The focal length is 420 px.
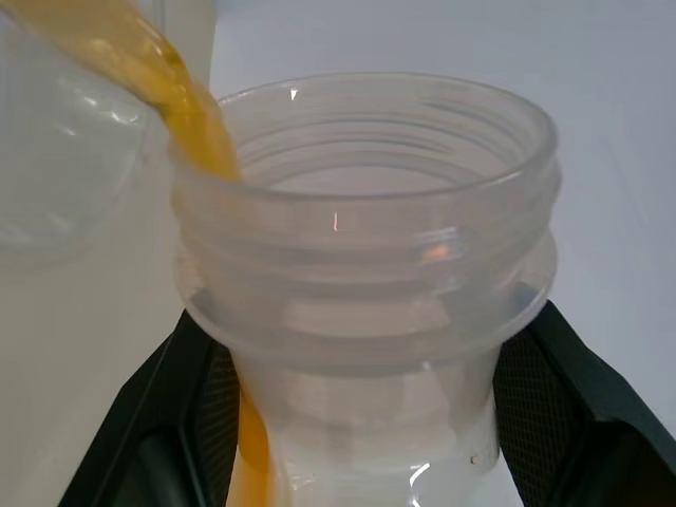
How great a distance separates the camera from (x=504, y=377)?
0.07 m

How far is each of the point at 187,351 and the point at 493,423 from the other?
2.32 inches

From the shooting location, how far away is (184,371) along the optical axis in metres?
0.06

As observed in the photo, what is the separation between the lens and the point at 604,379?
2.42 inches

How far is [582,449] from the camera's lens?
59mm

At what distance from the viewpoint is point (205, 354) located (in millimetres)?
66

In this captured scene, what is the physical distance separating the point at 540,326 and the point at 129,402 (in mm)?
66

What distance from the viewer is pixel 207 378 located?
62mm

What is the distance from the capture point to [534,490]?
0.221 feet

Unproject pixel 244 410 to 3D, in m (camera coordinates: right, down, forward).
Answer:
(-0.016, 0.029, 0.077)

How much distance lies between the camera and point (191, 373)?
6.3cm

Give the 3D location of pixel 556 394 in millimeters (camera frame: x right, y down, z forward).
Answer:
(34, 21, 63)

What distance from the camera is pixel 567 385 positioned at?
6.1 cm

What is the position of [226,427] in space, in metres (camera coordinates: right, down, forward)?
(-0.018, 0.029, 0.070)
